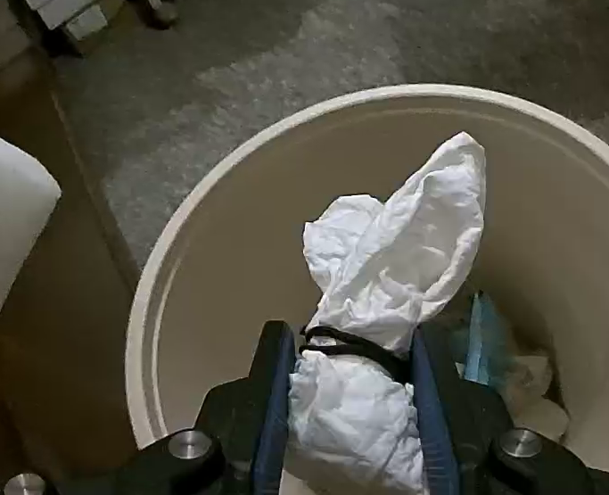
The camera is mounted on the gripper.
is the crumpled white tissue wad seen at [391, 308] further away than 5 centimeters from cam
yes
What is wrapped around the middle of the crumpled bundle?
A thin black band is wrapped around the white bundle.
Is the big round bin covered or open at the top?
The bin is open at the top.
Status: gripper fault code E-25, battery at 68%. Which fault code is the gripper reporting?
Fault code E-25
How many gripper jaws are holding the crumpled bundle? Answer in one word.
Two
